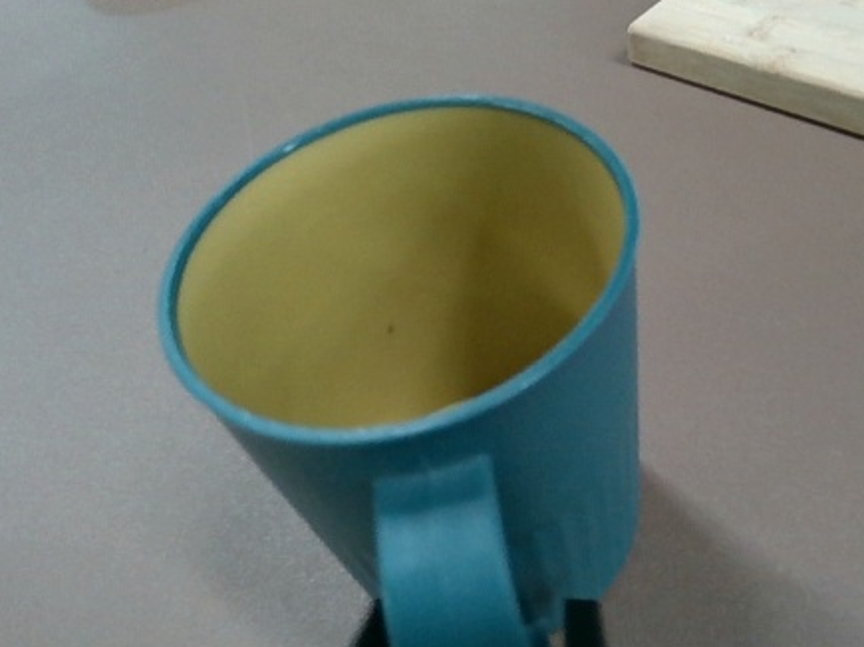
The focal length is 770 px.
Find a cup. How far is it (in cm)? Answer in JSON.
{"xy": [400, 302], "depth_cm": 17.6}
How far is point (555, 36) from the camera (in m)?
0.353
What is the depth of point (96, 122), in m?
0.363
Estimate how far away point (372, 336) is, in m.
0.179
